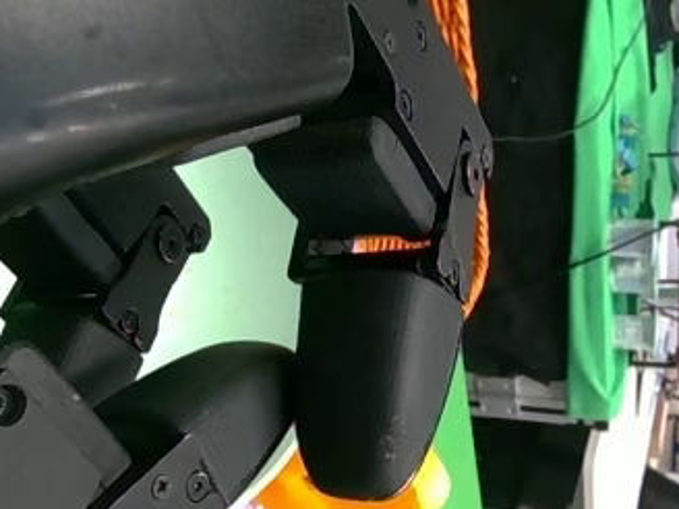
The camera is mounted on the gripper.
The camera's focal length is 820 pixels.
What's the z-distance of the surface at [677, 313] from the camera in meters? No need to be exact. It's roughly 1.13 metres from the lens.
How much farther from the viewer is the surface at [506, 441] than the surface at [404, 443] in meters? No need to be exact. Looks like 1.51 metres.
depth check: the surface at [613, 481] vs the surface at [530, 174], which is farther The more distant is the surface at [613, 481].
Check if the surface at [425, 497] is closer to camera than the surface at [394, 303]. No
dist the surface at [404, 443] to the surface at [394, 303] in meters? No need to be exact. About 0.02 metres apart.
